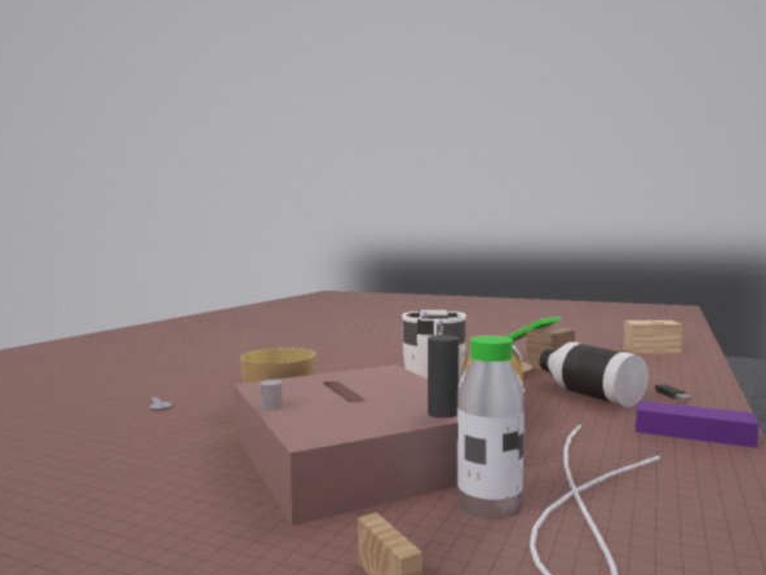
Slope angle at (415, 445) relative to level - 90 deg
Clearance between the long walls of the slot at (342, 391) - 1.7cm
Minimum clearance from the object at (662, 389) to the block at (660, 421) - 9.3cm
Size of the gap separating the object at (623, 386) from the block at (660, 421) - 3.6cm
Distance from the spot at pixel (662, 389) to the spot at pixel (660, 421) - 15.5cm
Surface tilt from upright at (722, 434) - 0 deg
